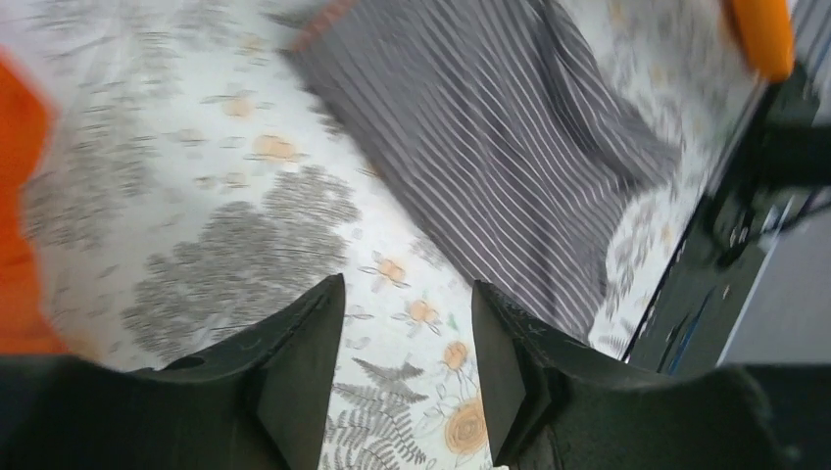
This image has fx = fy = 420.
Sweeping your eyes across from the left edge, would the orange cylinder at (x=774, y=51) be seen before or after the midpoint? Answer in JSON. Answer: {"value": "after"}
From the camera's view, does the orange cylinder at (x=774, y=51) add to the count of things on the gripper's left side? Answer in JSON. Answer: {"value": "no"}
